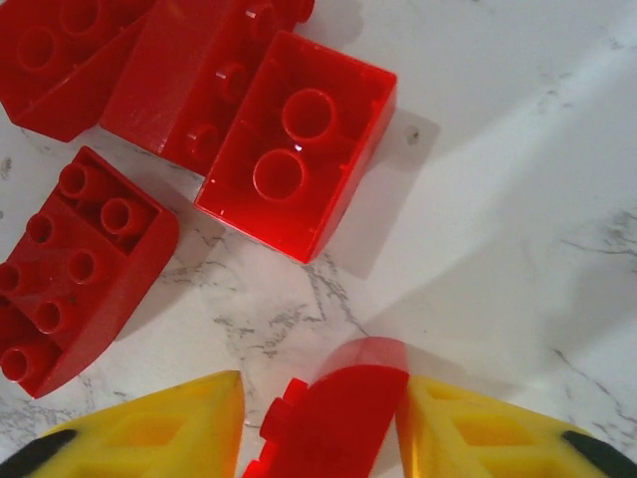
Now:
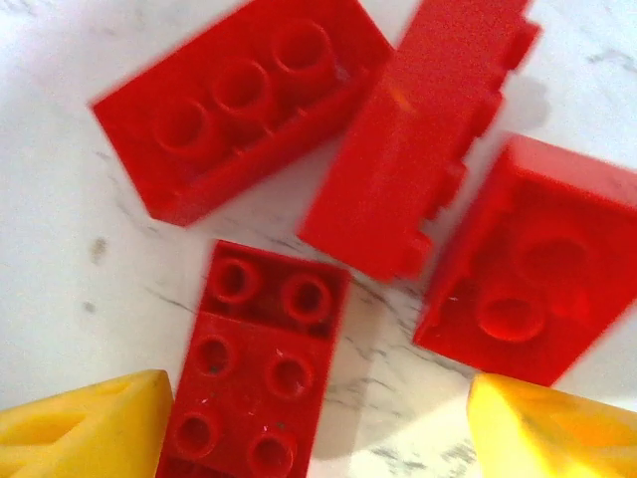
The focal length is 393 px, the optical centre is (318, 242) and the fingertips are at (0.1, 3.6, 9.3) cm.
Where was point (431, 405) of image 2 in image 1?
[261, 282]
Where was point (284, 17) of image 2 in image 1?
out of view
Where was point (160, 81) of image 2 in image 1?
[19, 12]
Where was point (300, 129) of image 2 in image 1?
[116, 44]
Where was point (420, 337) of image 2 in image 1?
[199, 202]
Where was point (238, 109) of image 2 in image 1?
[78, 32]
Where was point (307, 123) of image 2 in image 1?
[122, 38]
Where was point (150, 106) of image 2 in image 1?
[13, 34]
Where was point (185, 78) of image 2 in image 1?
[38, 9]
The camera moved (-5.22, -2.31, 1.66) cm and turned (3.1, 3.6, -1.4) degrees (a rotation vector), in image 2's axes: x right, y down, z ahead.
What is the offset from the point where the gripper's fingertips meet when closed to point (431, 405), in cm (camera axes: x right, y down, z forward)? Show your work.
Same point in image 1: (261, 282)
Lens distortion: small
Corrected for the turn = (261, 282) rotated by (-3.1, -3.6, 1.4) degrees = (234, 302)
Disparity in x = 234 - 431 = -197 px
Pixels from centre = 234 - 318 = -84 px
Depth = (focal length * move right - pixels from centre * move ahead) / disparity = (393 * (-5.22) - (-84) * 1.66) / (-197) = (-2051.46 - (-139.44)) / (-197) = -1912.02 / (-197) = 9.7 cm
Right of the camera = (x - centre x) * depth / focal length = (431 - 318) * 9.7 / 393 = 2.8 cm
Down from the camera = (y - centre y) * depth / focal length = (405 - 242) * 9.7 / 393 = 4.0 cm
From the fingertips = (right, down, depth) - fingertips = (2.8, 4.0, 9.7) - (0.1, 3.6, 9.3) = (2.7, 0.4, 0.4) cm
Between the fingers? maybe
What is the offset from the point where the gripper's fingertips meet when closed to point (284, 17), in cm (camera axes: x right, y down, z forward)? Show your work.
Same point in image 1: out of view, so can't triangulate
Estimated depth ≈ 8.8 cm
Right of the camera = (x - centre x) * depth / focal length = (284 - 318) * 8.8 / 393 = -0.8 cm
Down from the camera = (y - centre y) * depth / focal length = (17 - 242) * 8.8 / 393 = -5.0 cm
From the fingertips = (right, down, depth) - fingertips = (-0.8, -5.0, 8.8) - (0.1, 3.6, 9.3) = (-0.9, -8.6, -0.5) cm
Between the fingers? no
